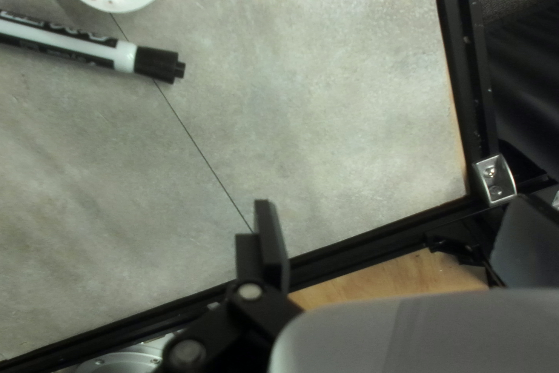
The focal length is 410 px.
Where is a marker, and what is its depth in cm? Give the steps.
Location: (64, 42)
Opposite edges: (64, 58), (71, 28)
Size in pixels = sqrt((71 - 64)^2 + (58 - 28)^2) = 31 px
Physical size ≈ 1.5 cm
Depth = focal length * physical size / size in pixels = 410 * 1.5 / 31 = 19.8 cm
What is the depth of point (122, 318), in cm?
36.4
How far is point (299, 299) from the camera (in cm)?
36.4
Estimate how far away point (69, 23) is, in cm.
21.8
